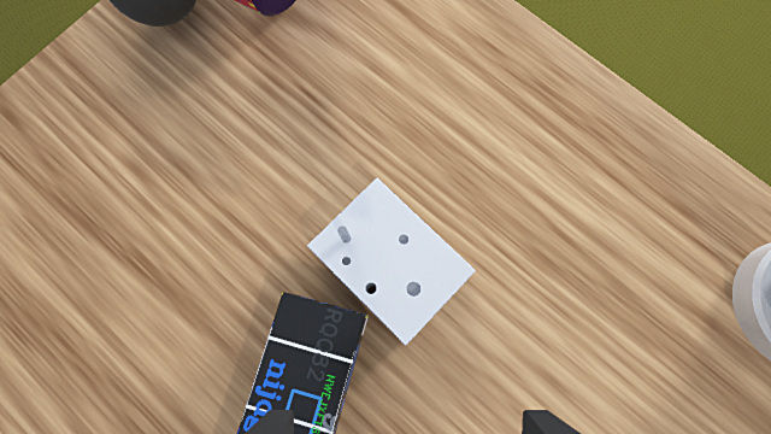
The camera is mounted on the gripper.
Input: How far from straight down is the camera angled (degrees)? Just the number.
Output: 12
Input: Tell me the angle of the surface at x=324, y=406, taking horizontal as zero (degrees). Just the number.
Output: 0
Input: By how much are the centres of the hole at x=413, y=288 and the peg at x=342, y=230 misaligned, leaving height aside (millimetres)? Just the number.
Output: 52
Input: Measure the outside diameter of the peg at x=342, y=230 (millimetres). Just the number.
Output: 6
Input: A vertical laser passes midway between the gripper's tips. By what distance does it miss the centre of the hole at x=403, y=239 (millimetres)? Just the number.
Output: 76
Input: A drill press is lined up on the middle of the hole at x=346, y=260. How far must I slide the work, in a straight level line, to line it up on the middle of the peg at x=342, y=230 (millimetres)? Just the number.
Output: 14
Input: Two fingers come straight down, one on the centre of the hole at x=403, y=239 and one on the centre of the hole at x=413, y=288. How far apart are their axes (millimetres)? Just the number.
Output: 31
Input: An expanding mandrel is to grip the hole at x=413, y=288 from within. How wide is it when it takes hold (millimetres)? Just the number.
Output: 9
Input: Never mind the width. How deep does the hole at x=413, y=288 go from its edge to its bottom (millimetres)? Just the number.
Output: 6
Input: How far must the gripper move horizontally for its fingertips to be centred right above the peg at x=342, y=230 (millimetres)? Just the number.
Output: 83
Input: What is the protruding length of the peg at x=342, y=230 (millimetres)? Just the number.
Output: 28
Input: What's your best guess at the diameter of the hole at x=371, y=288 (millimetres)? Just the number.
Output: 7
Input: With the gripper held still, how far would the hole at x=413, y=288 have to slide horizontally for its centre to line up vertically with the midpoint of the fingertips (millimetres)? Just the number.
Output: 46
